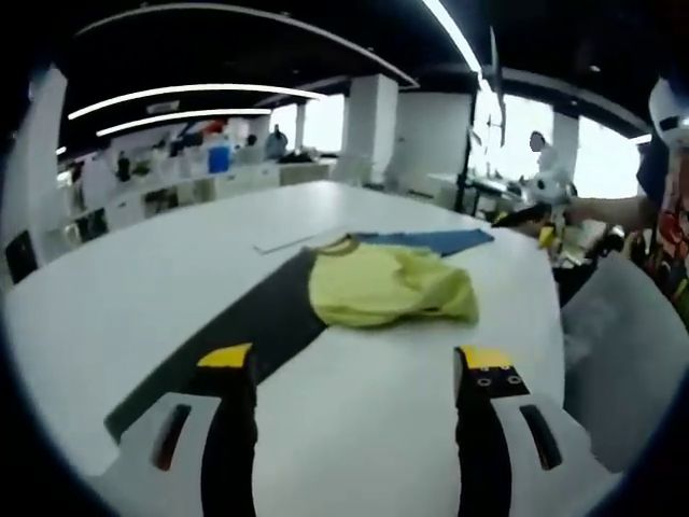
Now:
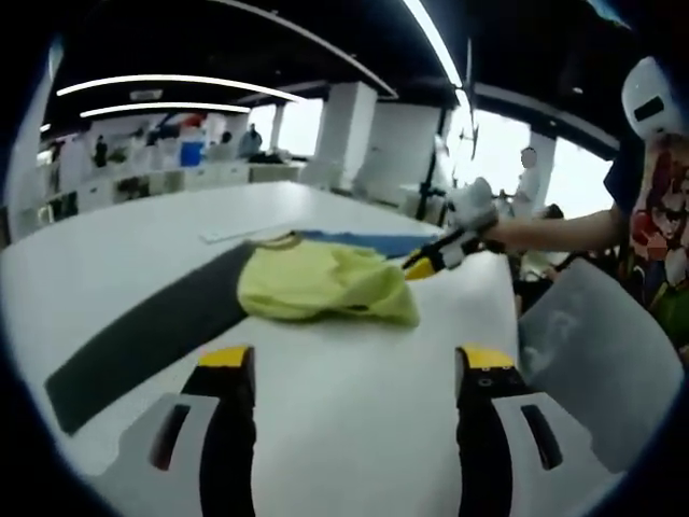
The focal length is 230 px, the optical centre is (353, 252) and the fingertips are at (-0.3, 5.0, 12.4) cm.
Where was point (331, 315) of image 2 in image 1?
[407, 319]
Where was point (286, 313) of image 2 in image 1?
[365, 321]
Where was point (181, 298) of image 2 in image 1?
[256, 313]
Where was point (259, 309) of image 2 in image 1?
[338, 319]
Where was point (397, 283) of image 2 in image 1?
[464, 284]
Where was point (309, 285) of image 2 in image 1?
[381, 291]
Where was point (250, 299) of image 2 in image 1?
[326, 310]
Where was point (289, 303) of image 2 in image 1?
[366, 310]
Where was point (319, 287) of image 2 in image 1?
[391, 292]
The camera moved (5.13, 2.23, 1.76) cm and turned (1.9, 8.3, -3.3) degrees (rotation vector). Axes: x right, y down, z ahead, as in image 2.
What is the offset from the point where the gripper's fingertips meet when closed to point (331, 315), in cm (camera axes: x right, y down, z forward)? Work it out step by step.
Match in image 1: (407, 319)
Lens distortion: too large to triangulate
Depth by eye ≈ 29.2 cm
Right of the camera ≈ -2.8 cm
Down from the camera ≈ 8.3 cm
Offset = (right, down, depth) − fingertips = (-2.8, 8.3, 29.2) − (-0.3, 5.0, 12.4) = (-2.5, 3.3, 16.8) cm
If I closed now, would that point be between the fingertips? no
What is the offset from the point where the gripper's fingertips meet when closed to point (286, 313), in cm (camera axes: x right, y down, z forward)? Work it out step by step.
Match in image 1: (365, 321)
Lens distortion: too large to triangulate
Depth by eye ≈ 25.7 cm
Right of the camera ≈ -7.8 cm
Down from the camera ≈ 7.3 cm
Offset = (right, down, depth) − fingertips = (-7.8, 7.3, 25.7) − (-0.3, 5.0, 12.4) = (-7.5, 2.3, 13.3) cm
If I closed now, would that point be between the fingertips? no
